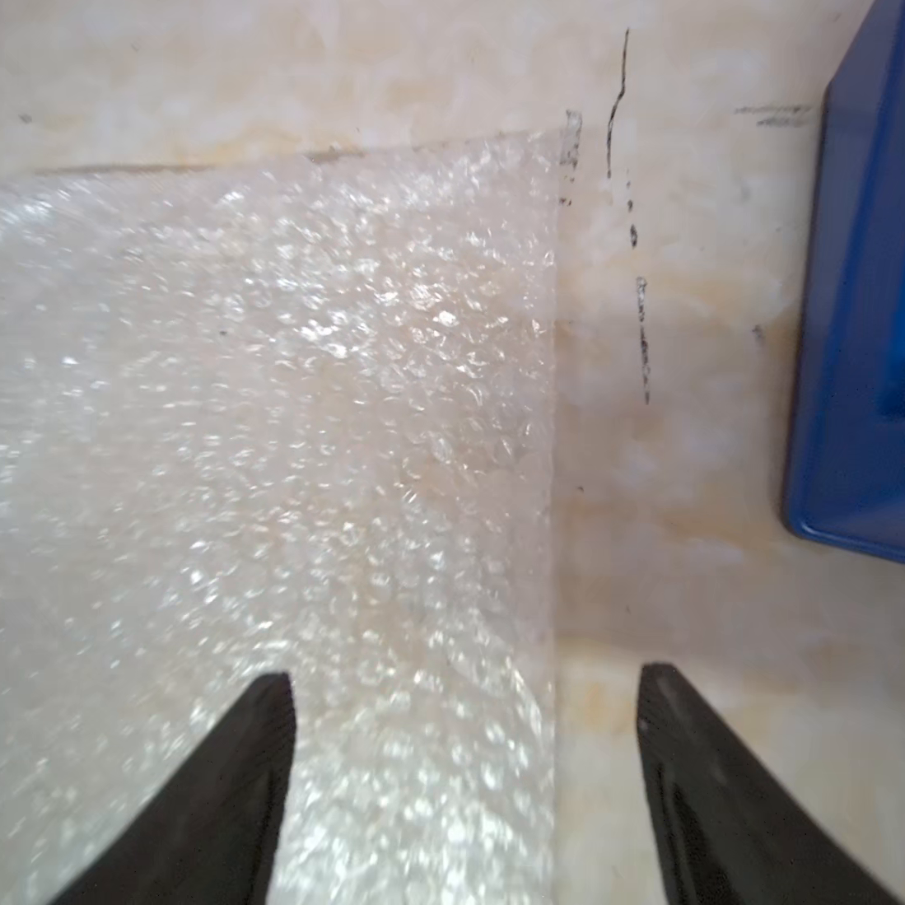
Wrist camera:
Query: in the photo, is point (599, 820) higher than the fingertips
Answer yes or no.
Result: No.
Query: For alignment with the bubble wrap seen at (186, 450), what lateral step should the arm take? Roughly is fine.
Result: Approximately 10 cm to the left.
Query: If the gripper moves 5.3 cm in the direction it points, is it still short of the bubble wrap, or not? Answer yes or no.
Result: yes
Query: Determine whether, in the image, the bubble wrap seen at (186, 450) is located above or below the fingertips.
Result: The bubble wrap seen at (186, 450) appears above the fingertips in the image.
